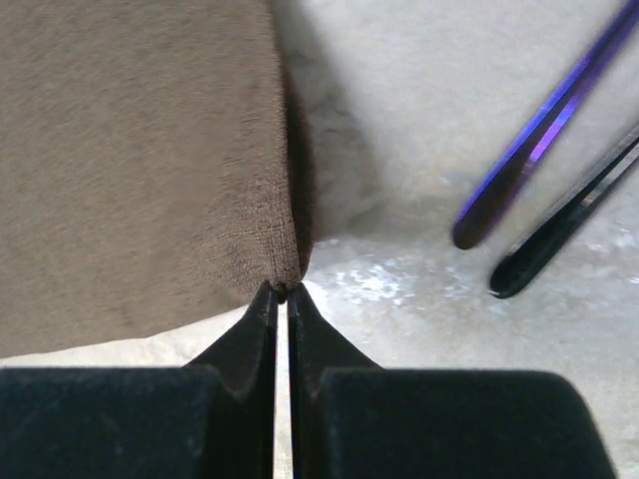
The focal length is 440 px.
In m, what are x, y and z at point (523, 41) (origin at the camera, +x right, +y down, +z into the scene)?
(0.056, -0.054, 0.123)

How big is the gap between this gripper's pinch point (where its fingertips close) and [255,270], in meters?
0.038

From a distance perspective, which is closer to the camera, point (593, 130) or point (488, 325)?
point (593, 130)

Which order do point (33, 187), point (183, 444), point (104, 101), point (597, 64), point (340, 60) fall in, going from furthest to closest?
point (33, 187) > point (104, 101) > point (340, 60) > point (597, 64) > point (183, 444)

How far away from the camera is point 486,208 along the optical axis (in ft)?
0.472

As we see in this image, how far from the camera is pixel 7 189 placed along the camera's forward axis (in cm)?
24.0

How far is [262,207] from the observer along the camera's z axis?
0.167 meters

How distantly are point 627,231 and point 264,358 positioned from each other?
0.114 m

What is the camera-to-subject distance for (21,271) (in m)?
0.266

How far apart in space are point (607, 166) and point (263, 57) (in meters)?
0.111

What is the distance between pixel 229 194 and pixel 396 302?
0.080 meters

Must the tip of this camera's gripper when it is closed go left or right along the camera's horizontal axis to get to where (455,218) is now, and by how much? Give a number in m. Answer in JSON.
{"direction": "right", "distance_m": 0.058}

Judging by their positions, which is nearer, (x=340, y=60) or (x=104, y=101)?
(x=340, y=60)

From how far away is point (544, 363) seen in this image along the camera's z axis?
158 millimetres

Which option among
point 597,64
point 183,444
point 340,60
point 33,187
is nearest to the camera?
point 183,444

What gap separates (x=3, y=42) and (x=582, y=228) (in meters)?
0.255

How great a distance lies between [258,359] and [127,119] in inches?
5.92

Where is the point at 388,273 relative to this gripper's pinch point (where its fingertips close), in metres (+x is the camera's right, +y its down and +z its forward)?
(0.039, -0.005, 0.018)

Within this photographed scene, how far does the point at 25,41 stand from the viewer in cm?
19.1

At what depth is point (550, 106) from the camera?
4.99 inches

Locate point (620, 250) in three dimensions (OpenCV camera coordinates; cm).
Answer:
(8.9, 0.4, 13.5)

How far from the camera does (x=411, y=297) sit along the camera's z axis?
167 mm

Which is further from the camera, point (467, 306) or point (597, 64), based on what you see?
point (467, 306)

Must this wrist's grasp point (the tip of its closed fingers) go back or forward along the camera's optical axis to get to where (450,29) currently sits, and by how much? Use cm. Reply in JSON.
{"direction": "back", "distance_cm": 2.1}

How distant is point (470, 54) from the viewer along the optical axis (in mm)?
129

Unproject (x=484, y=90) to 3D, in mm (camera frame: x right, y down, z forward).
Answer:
(48, -44, 131)
